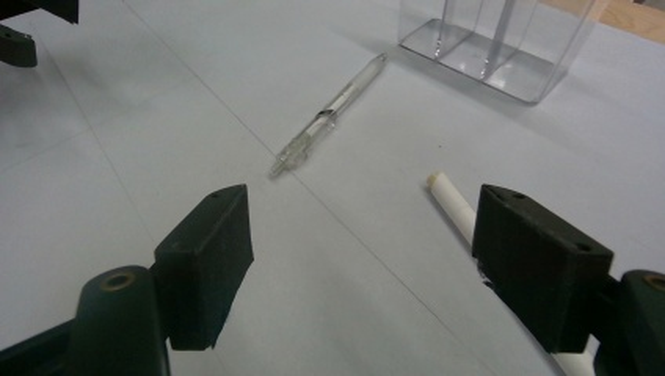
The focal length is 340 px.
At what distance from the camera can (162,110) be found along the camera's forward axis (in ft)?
0.885

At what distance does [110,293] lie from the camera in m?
0.060

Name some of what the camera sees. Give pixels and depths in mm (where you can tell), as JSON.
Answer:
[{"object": "clear pen", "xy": [330, 118]}, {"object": "white marker", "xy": [454, 202], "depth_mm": 190}, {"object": "clear compartment box", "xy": [502, 47]}]

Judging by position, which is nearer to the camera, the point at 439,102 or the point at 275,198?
the point at 275,198

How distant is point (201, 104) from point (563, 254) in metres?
0.265

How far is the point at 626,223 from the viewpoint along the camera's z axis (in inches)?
7.35

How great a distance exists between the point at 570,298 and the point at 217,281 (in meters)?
0.073

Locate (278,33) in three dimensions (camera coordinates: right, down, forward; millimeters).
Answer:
(-51, -146, 323)

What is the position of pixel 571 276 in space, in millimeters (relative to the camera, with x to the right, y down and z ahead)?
(47, 18, 67)

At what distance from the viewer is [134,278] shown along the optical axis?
65 mm

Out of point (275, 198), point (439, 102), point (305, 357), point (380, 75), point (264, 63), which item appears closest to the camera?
point (305, 357)

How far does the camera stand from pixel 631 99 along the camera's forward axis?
241 mm

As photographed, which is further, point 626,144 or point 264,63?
point 264,63

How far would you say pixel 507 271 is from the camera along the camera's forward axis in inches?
3.35

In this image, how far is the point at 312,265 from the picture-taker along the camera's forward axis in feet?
0.609

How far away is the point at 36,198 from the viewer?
226 millimetres

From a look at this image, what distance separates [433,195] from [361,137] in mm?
66

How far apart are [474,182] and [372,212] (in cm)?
6.6
